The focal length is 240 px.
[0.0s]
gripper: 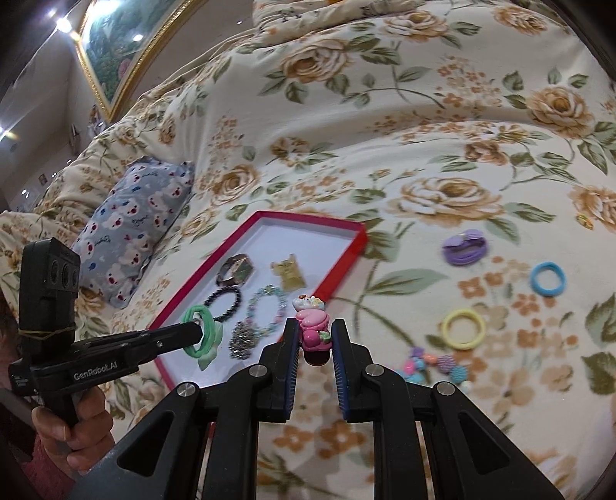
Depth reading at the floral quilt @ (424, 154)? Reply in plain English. From the lens, the floral quilt @ (424, 154) is about 35.7 cm away.
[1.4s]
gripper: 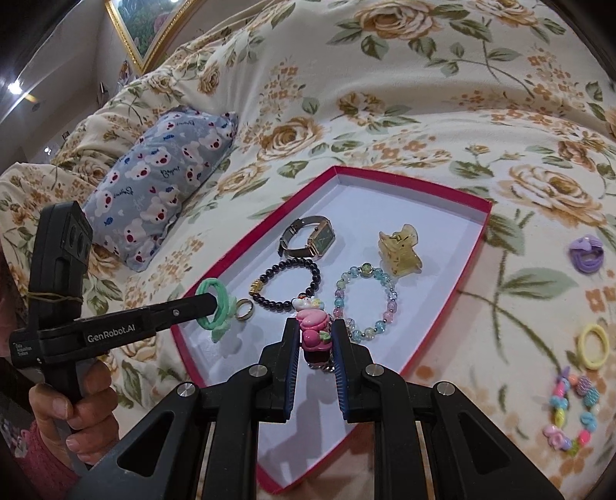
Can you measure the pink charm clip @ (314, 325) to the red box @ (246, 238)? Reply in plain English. The vector from the pink charm clip @ (314, 325) to the red box @ (246, 238) has a length of 17.4 cm.
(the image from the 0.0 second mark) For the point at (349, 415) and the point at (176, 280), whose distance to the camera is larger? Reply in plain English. Of the point at (349, 415) and the point at (176, 280), the camera is farther from the point at (176, 280).
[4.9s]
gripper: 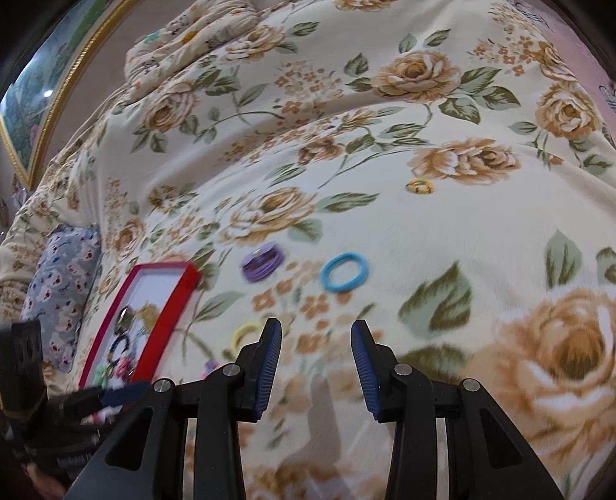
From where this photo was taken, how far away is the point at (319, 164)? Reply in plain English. The point at (319, 164) sits 35.1 cm from the camera.
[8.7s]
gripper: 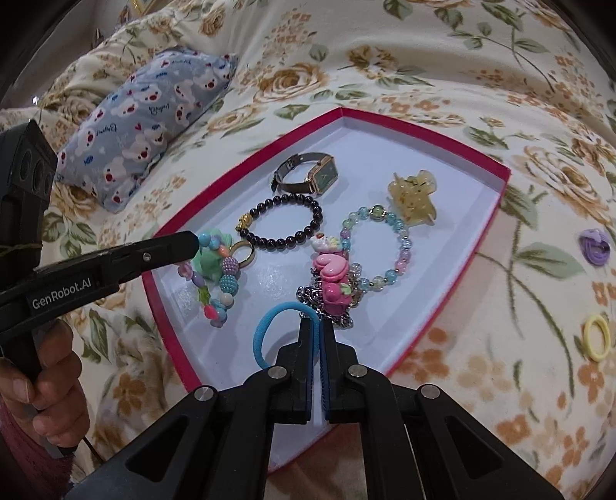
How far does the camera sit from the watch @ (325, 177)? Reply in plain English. By my estimate, the watch @ (325, 177) is 19.9 cm from the camera.
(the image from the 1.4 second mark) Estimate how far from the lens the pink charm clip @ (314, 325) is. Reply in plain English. Looking through the camera, the pink charm clip @ (314, 325) is about 11.9 cm away.
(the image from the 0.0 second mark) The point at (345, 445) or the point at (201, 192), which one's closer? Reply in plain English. Looking at the point at (201, 192) and the point at (345, 445), what sits nearer the lens is the point at (345, 445).
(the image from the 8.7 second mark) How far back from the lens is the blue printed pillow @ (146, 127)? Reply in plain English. The distance between the camera and the blue printed pillow @ (146, 127) comes out to 38.8 cm.
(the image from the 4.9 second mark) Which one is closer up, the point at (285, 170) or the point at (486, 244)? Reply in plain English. The nearer to the camera, of the point at (285, 170) and the point at (486, 244), is the point at (486, 244).
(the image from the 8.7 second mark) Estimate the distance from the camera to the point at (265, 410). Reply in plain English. The point at (265, 410) has a depth from the camera of 6.1 cm.
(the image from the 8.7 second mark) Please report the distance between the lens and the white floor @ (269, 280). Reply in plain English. The white floor @ (269, 280) is at a depth of 16.5 cm.
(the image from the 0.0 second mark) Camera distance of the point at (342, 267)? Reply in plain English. The distance between the camera and the point at (342, 267) comes out to 25.3 cm.
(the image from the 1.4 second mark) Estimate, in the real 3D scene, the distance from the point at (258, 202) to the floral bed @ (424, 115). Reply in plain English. The straight-line distance between the point at (258, 202) and the floral bed @ (424, 115) is 37.0 cm.
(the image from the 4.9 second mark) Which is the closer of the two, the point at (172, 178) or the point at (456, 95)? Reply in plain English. Measured from the camera, the closer of the point at (172, 178) and the point at (456, 95) is the point at (456, 95).
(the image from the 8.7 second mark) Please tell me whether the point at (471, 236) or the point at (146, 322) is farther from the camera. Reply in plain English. Of the point at (471, 236) and the point at (146, 322), the camera is farther from the point at (146, 322).
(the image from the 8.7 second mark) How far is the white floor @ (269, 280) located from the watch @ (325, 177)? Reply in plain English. In the real scene, the white floor @ (269, 280) and the watch @ (325, 177) are separated by 10.3 cm, point to point.
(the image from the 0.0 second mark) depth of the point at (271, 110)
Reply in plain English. The distance between the lens and the point at (271, 110) is 49.6 cm.
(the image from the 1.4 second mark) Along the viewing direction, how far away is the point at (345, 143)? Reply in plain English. The camera sees the point at (345, 143) at a depth of 42.0 cm.
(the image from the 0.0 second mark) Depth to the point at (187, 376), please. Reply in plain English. The distance between the camera and the point at (187, 376) comes out to 23.8 cm.
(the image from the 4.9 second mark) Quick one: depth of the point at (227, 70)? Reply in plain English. The distance between the lens and the point at (227, 70) is 37.9 cm.
